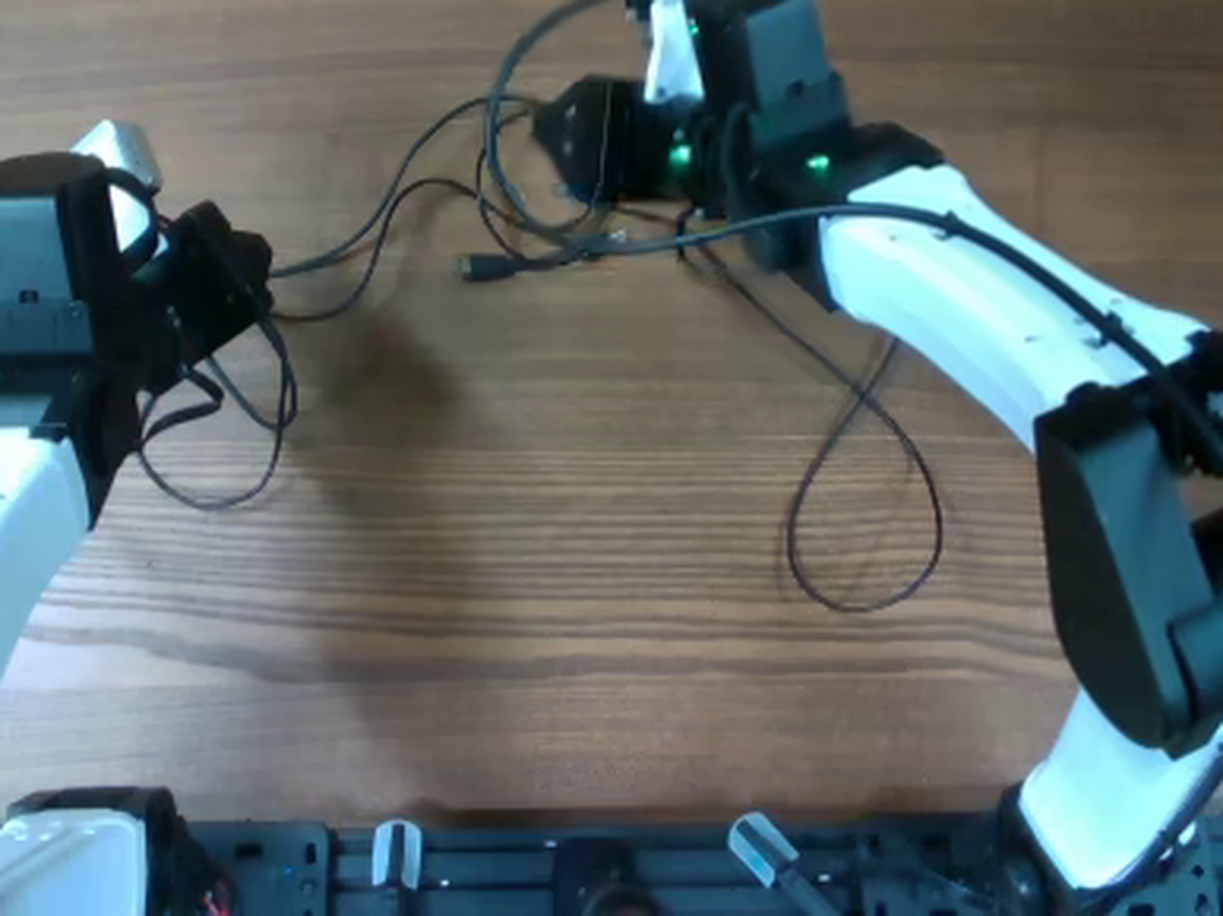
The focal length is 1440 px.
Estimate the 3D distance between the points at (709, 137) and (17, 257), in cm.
34.9
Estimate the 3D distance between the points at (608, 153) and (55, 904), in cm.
44.9
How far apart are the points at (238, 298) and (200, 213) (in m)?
0.048
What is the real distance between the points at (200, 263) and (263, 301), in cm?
3.8
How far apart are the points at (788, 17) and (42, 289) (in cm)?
35.9
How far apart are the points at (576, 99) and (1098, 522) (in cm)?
42.0
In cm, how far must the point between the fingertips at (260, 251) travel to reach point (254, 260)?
1.8
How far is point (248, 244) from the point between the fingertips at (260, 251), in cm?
1.9
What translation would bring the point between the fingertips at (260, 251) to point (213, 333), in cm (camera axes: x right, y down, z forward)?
-0.9, 5.0, -8.9
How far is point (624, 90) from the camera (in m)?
0.773
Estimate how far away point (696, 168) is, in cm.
75.6
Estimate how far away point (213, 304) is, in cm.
75.9
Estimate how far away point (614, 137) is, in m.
0.777
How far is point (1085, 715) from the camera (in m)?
0.583
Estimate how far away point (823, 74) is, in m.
0.680
